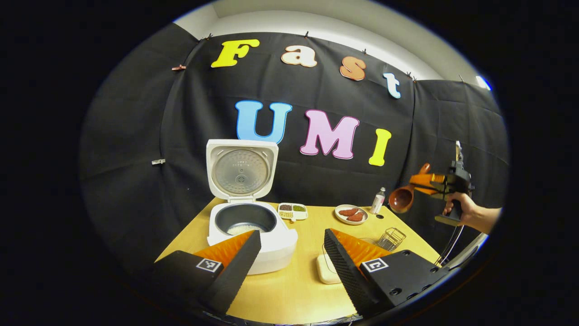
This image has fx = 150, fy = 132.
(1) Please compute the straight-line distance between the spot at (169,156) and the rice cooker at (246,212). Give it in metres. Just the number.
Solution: 0.711
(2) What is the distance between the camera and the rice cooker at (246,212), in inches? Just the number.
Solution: 20.4
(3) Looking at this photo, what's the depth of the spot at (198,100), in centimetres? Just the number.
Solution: 68.3
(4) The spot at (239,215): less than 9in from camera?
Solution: No
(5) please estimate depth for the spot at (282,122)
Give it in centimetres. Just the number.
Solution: 80.2
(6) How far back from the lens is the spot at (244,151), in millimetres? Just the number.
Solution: 451
